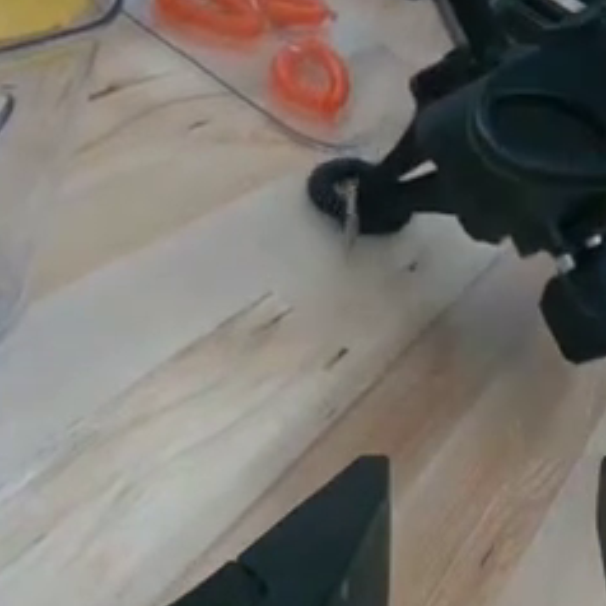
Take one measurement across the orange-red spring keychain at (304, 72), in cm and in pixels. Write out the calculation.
Physical size ≈ 4.2 cm
Edges: (277, 58), (347, 94)
Apparent size = √((347 - 277)² + (94 - 58)²) = 79 px
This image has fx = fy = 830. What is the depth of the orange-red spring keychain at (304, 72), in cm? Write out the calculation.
Depth = focal length · physical size / apparent size = 830 · 4.2 / 79 = 44.1 cm
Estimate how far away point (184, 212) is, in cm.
33.5
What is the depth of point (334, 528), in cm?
8.2
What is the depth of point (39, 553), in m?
0.215
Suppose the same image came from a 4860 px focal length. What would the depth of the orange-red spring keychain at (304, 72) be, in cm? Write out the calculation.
Depth = focal length · physical size / apparent size = 4860 · 4.2 / 79 = 258.4 cm
